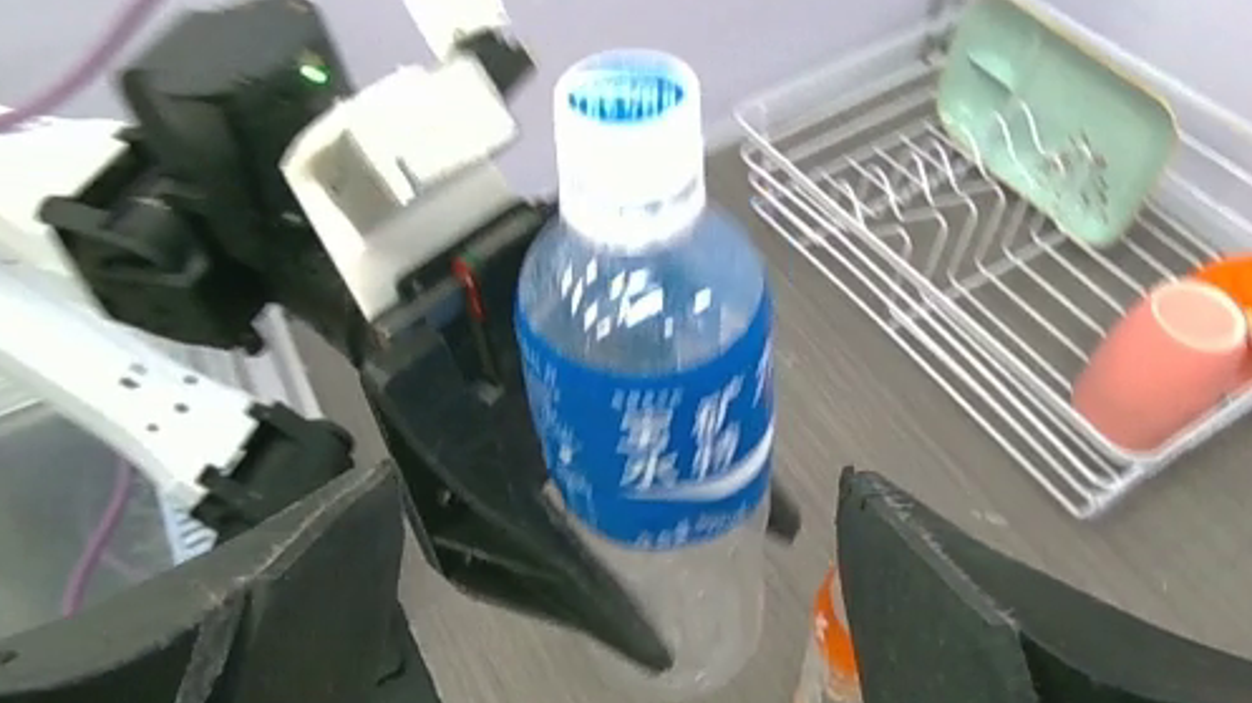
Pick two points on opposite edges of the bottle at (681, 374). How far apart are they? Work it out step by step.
True size ≈ 5.6 cm
Edges: (525, 374), (769, 374)
Apparent size = 769 - 525 = 244 px
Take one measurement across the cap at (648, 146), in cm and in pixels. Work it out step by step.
True size ≈ 2.8 cm
Edges: (557, 146), (704, 146)
Apparent size = 704 - 557 = 147 px
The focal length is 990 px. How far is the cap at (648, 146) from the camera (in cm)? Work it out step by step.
Depth = focal length × true size / apparent size = 990 × 2.8 / 147 = 18.9 cm
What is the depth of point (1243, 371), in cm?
60.4
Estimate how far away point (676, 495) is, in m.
0.235
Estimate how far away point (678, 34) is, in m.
0.890
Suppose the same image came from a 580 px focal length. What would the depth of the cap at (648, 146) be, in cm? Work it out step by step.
Depth = focal length × true size / apparent size = 580 × 2.8 / 147 = 11.0 cm
